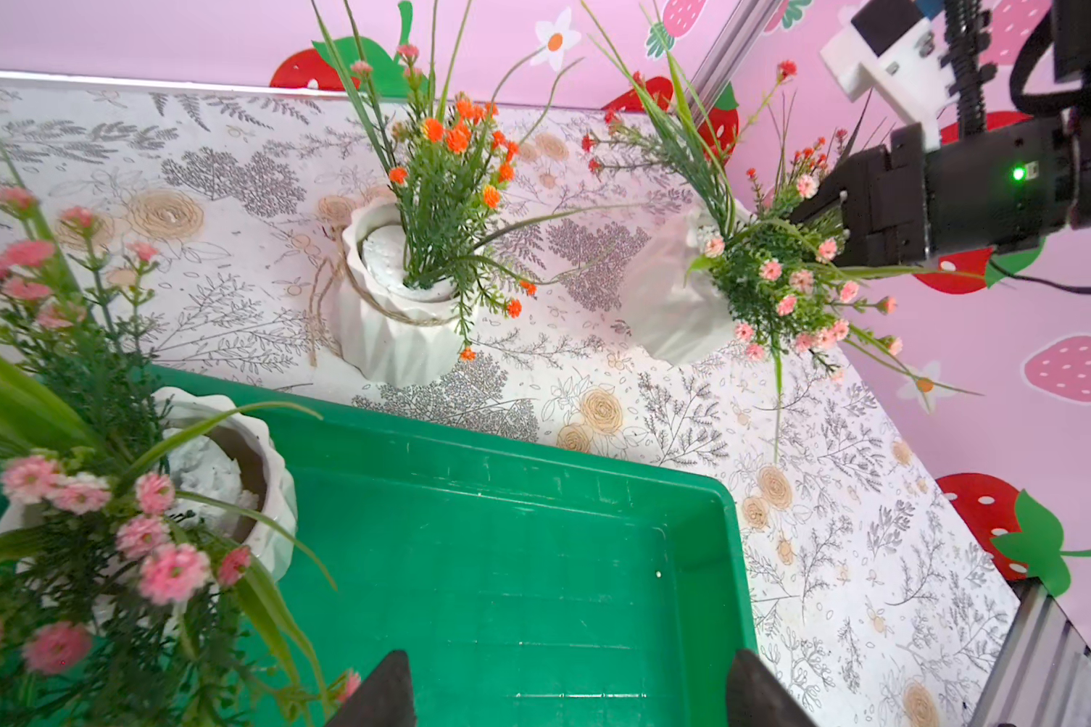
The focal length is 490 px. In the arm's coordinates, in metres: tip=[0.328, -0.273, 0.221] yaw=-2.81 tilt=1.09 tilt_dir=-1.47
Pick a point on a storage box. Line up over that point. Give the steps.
Storage box: at (538, 580)
Where the gripper would land: (418, 705)
Offset right in the image ≈ 0.063 m
Offset up in the image ≈ 0.064 m
Image right, in the arm's axes = (cos(yaw), sin(yaw)) = (cos(-2.81), sin(-2.81)) = (-0.946, -0.326)
Image up, in the arm's axes = (-sin(yaw), cos(yaw)) = (0.326, -0.946)
Move = offset right × image right + offset up × image up = 0.063 × (-0.946, -0.326) + 0.064 × (0.326, -0.946) = (-0.039, -0.081) m
New position = tip + move = (0.328, -0.273) + (-0.039, -0.081) = (0.289, -0.354) m
Length of the move = √((-0.039)² + (-0.081)²) = 0.090 m
Already lined up (within 0.02 m)? 0.090 ≥ 0.02, so no
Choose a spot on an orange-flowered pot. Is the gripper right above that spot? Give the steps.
Orange-flowered pot: at (386, 325)
Where the gripper would land: (418, 705)
Offset right in the image ≈ -0.056 m
Offset up in the image ≈ 0.174 m
Image right, in the arm's axes = (cos(yaw), sin(yaw)) = (cos(-2.81), sin(-2.81)) = (-0.946, -0.326)
Image up, in the arm's axes = (-sin(yaw), cos(yaw)) = (0.326, -0.946)
Move = offset right × image right + offset up × image up = -0.056 × (-0.946, -0.326) + 0.174 × (0.326, -0.946) = (0.110, -0.146) m
New position = tip + move = (0.328, -0.273) + (0.110, -0.146) = (0.438, -0.419) m
Length of the move = √(0.110² + (-0.146)²) = 0.183 m
Lined up (within 0.02 m)? 0.183 ≥ 0.02, so no
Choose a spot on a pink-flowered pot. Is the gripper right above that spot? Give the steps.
Pink-flowered pot: at (269, 489)
Where the gripper would land: (418, 705)
Offset right in the image ≈ -0.086 m
Offset up in the image ≈ 0.074 m
Image right, in the arm's axes = (cos(yaw), sin(yaw)) = (cos(-2.81), sin(-2.81)) = (-0.946, -0.326)
Image up, in the arm's axes = (-sin(yaw), cos(yaw)) = (0.326, -0.946)
Move = offset right × image right + offset up × image up = -0.086 × (-0.946, -0.326) + 0.074 × (0.326, -0.946) = (0.105, -0.042) m
New position = tip + move = (0.328, -0.273) + (0.105, -0.042) = (0.433, -0.315) m
Length of the move = √(0.105² + (-0.042)²) = 0.113 m
Lined up (within 0.02 m)? 0.113 ≥ 0.02, so no
